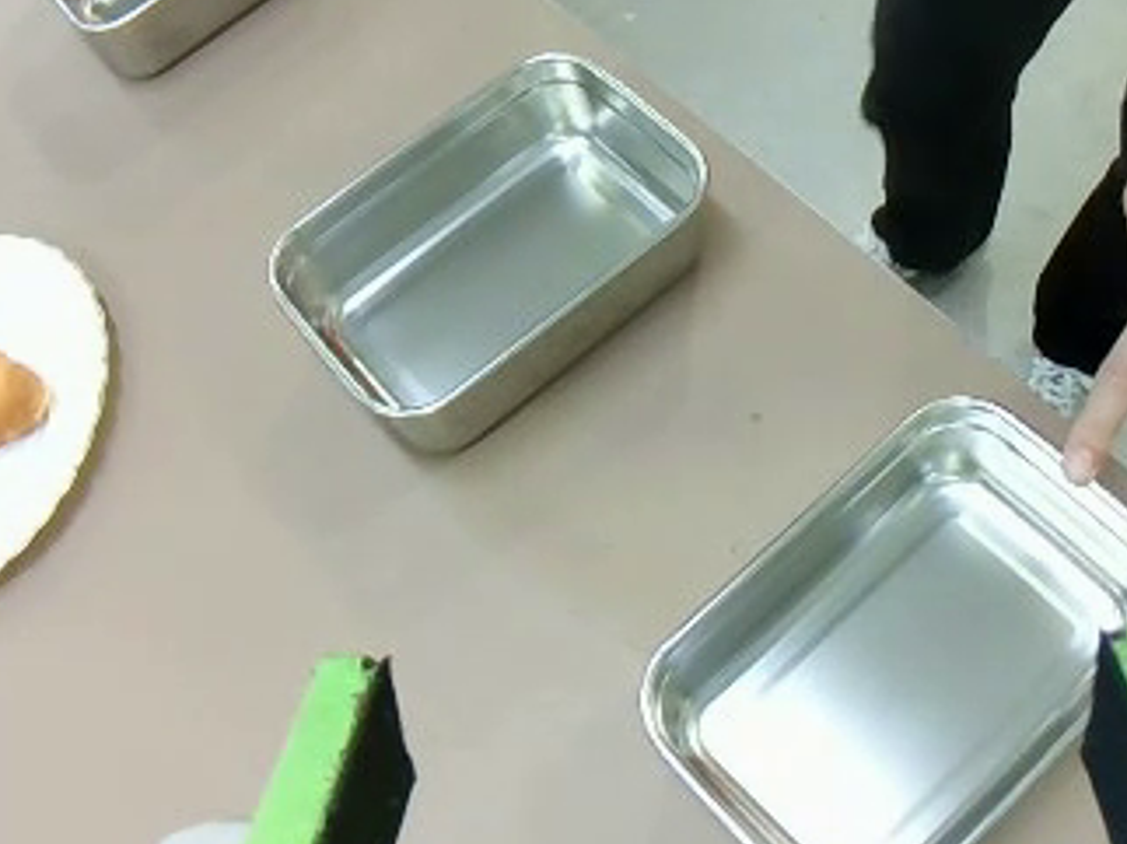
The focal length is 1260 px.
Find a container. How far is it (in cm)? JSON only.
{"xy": [883, 677], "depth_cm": 47.5}
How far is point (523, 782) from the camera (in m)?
0.47
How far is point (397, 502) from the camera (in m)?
0.54
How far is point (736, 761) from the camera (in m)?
0.46
